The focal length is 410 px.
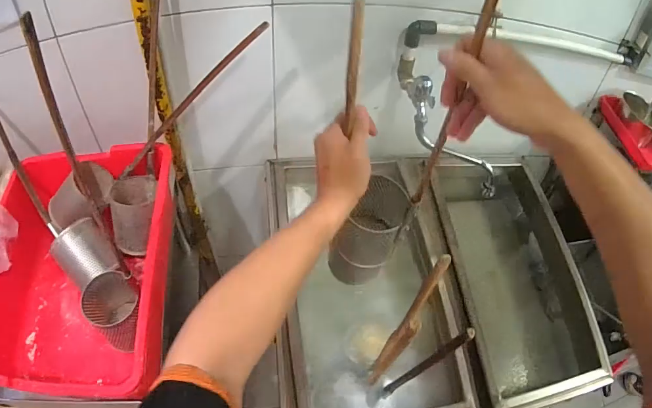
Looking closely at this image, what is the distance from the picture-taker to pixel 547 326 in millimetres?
787

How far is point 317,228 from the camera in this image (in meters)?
0.442

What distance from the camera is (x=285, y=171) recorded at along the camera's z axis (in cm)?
86.8

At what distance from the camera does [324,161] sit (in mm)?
463

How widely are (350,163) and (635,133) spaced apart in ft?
2.859

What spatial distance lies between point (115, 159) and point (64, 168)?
0.107 meters

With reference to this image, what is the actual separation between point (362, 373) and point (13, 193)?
0.729 meters

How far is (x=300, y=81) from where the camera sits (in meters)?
0.745

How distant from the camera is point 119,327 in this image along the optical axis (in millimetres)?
525

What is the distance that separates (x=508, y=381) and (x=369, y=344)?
0.298 metres

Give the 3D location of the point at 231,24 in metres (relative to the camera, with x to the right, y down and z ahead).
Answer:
(-0.160, -0.310, 0.636)

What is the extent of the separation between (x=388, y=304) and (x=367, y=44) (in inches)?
18.94

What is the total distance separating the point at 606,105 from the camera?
2.751 feet

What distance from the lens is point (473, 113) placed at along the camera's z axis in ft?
1.188

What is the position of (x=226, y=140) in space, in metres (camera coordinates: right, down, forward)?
(-0.211, -0.137, 0.840)

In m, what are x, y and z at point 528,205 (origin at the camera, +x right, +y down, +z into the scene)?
(0.539, 0.000, 0.980)

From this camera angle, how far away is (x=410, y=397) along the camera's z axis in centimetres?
62.9
